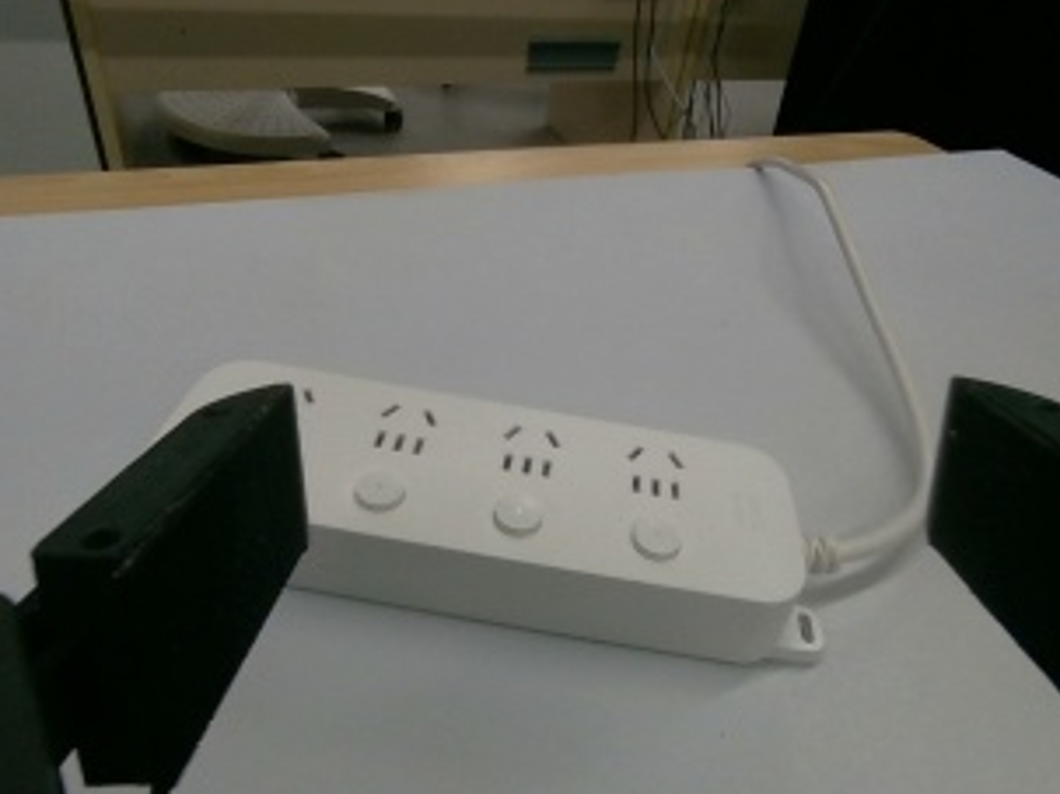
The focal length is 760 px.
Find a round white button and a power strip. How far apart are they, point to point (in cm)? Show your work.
Round white button: pixel (655, 536), depth ≈ 22.5 cm
Power strip: pixel (512, 515), depth ≈ 22.5 cm
Difference across the image ≈ 4.3 cm
Depth difference = 22.5 − 22.5 = 0.0 cm
Total distance = √(difference across the image² + depth difference²) = √(4.3² + 0.0²) = 4.3 cm
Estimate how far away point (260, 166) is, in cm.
50.5
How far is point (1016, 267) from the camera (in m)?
0.482
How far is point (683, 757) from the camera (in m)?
0.206
